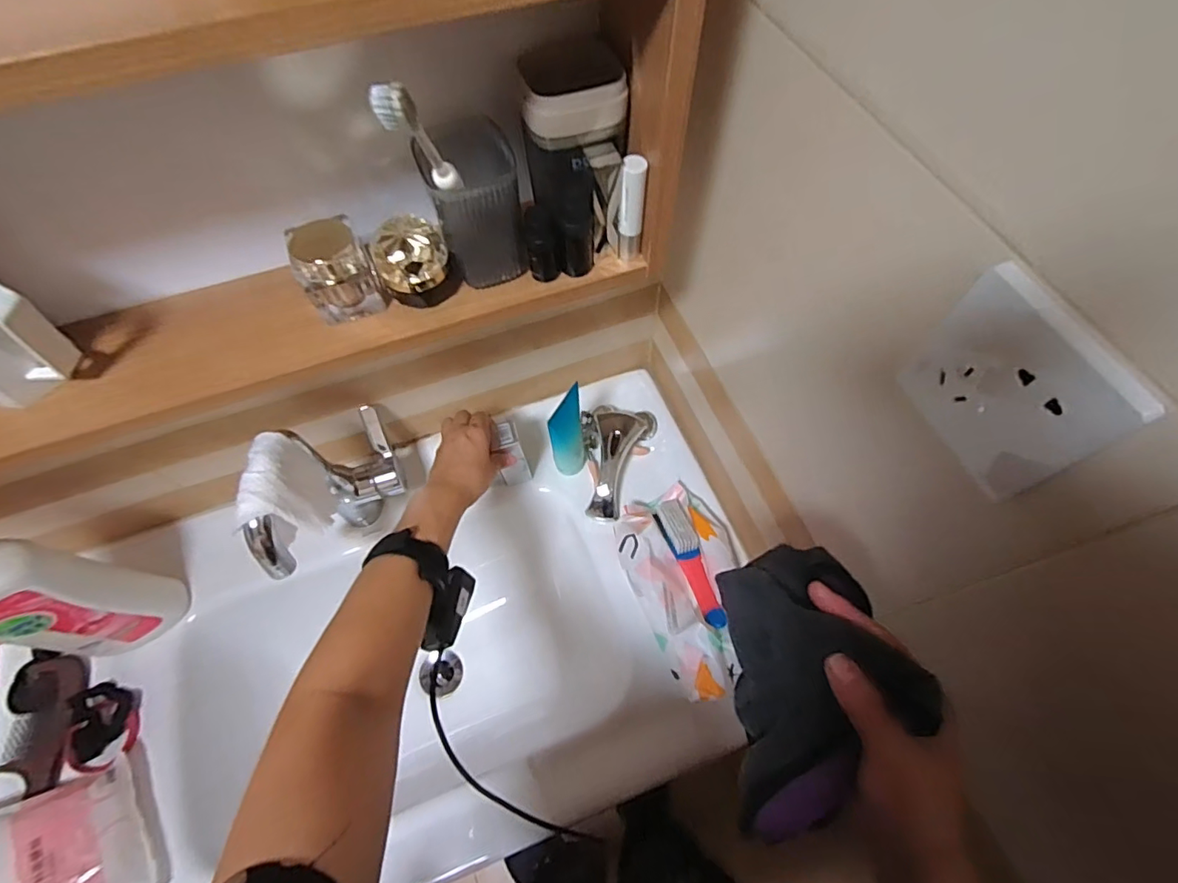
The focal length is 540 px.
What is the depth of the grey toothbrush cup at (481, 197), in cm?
36.5
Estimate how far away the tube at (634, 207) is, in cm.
38.4
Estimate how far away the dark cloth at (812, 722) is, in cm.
31.6
